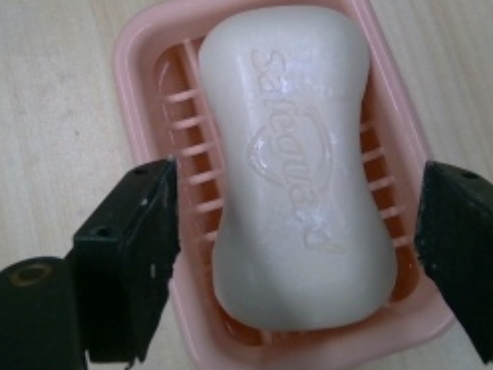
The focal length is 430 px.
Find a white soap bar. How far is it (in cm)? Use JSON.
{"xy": [305, 261], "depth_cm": 10.9}
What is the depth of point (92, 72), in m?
0.166
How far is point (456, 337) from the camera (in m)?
0.149
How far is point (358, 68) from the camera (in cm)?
12.2
